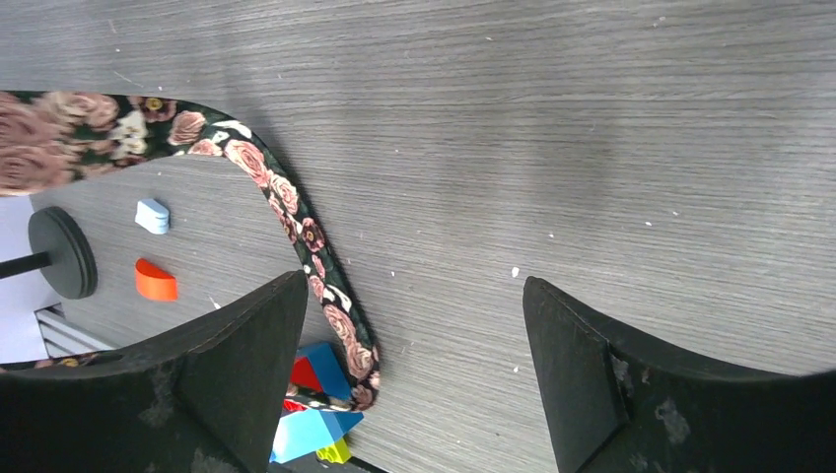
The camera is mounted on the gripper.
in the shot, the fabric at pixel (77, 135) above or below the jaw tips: above
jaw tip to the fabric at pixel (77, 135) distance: 19.0cm
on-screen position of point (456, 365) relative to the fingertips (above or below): below
